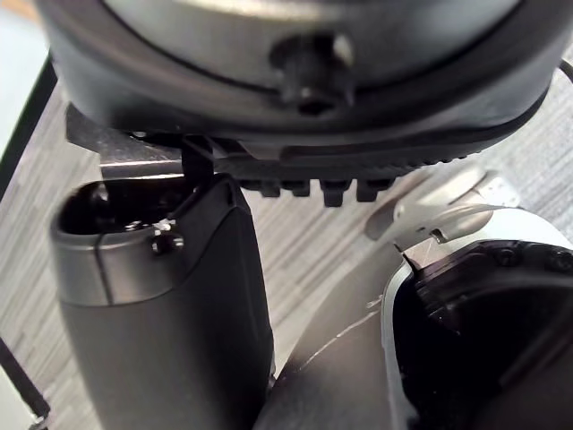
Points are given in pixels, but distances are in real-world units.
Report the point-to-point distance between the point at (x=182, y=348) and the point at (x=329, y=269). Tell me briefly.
599 mm or so.
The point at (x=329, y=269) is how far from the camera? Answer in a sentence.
The camera is 637 mm from the point at (x=329, y=269).
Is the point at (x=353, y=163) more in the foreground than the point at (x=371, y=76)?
No.
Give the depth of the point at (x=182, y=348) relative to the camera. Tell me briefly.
Estimated at 56 mm.
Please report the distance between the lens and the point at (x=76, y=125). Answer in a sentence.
The camera is 61 mm from the point at (x=76, y=125).
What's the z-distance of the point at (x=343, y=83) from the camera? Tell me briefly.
Looks like 47 mm.
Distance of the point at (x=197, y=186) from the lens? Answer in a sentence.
I'd estimate 61 mm.
